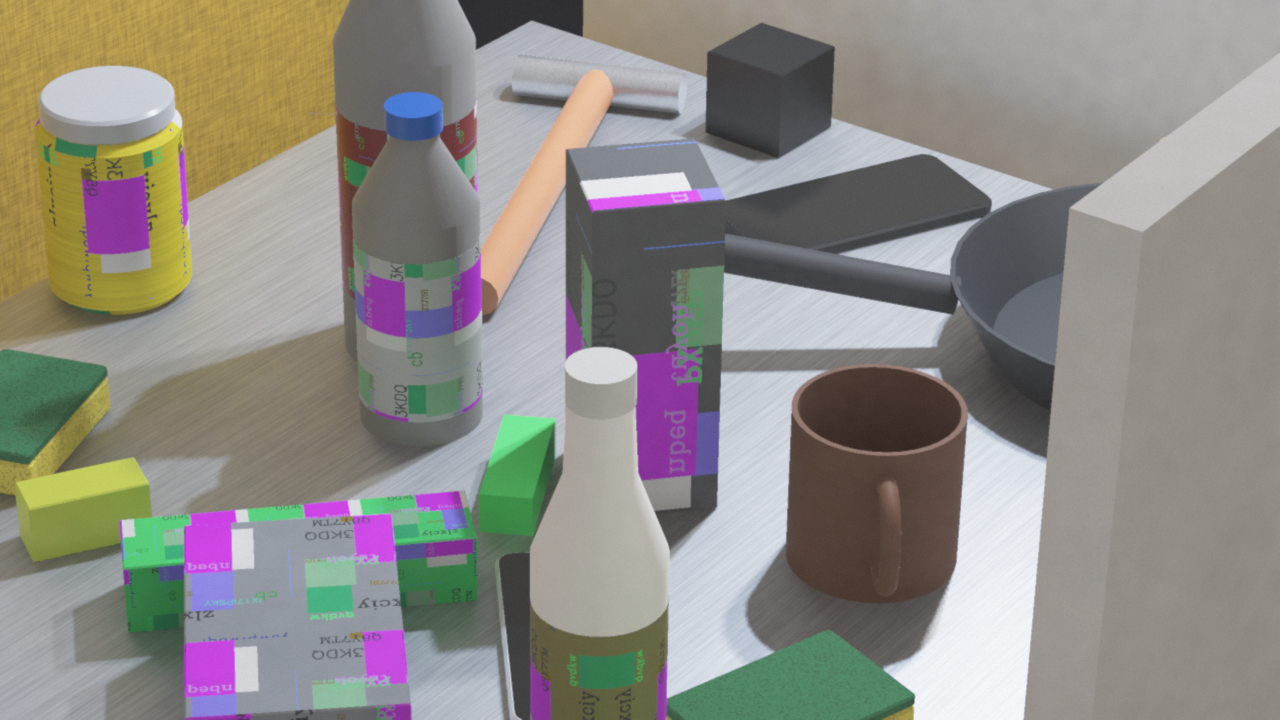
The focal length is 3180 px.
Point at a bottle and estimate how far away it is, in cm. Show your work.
Pixel: (418, 284)
Edges: (412, 92), (423, 445)
Size in the image = √((423 - 412)² + (445 - 92)²) = 353 px
Actual size ≈ 19.2 cm
Distance = focal length · actual size / size in the image = 3180 · 19.2 / 353 = 173.0 cm
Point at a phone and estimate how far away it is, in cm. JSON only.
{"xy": [859, 206], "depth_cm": 192.2}
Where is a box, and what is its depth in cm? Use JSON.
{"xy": [653, 300], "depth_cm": 157.6}
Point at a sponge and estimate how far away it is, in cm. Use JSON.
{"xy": [45, 412], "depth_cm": 166.9}
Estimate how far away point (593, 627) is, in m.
1.348
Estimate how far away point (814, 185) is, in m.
1.945
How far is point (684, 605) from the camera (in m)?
1.571
